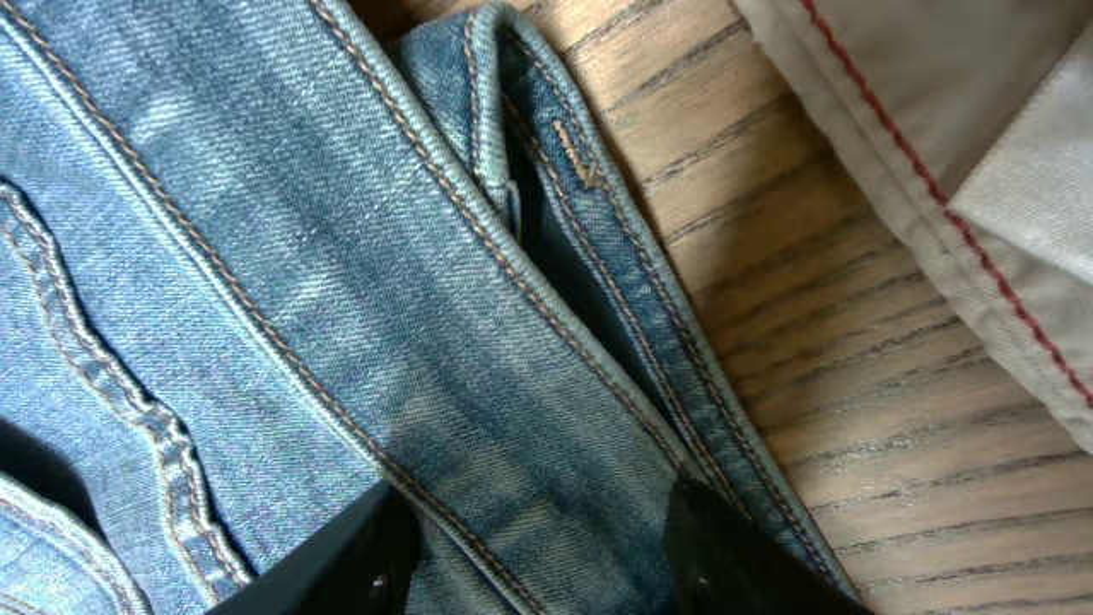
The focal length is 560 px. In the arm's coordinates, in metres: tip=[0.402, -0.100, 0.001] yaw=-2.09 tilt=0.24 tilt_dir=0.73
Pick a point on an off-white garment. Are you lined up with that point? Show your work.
Off-white garment: pixel (943, 84)
Where the gripper would land: (540, 508)
Offset right in the picture ≈ 0.047 m
Offset up in the picture ≈ 0.067 m
Picture right, in the arm's axes = (cos(yaw), sin(yaw)) = (cos(-2.09), sin(-2.09)) = (-0.496, -0.868)
Picture up, in the arm's axes = (-sin(yaw), cos(yaw)) = (0.868, -0.496)
Move = offset right × picture right + offset up × picture up = 0.047 × (-0.496, -0.868) + 0.067 × (0.868, -0.496) = (0.035, -0.074) m
Target = tip + move = (0.402, -0.100) + (0.035, -0.074) = (0.437, -0.174) m
Length of the move = √(0.035² + (-0.074)²) = 0.082 m
Lined up (within 0.02 m)? 0.082 ≥ 0.02, so no
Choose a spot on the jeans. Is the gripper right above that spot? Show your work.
Jeans: pixel (344, 296)
Where the gripper would land: (540, 508)
Offset right in the picture ≈ -0.032 m
Offset up in the picture ≈ 0.036 m
Picture right, in the arm's axes = (cos(yaw), sin(yaw)) = (cos(-2.09), sin(-2.09)) = (-0.496, -0.868)
Picture up, in the arm's axes = (-sin(yaw), cos(yaw)) = (0.868, -0.496)
Move = offset right × picture right + offset up × picture up = -0.032 × (-0.496, -0.868) + 0.036 × (0.868, -0.496) = (0.047, 0.010) m
Target = tip + move = (0.402, -0.100) + (0.047, 0.010) = (0.449, -0.090) m
Length of the move = √(0.047² + 0.010²) = 0.048 m
Lined up (within 0.02 m)? 0.048 ≥ 0.02, so no
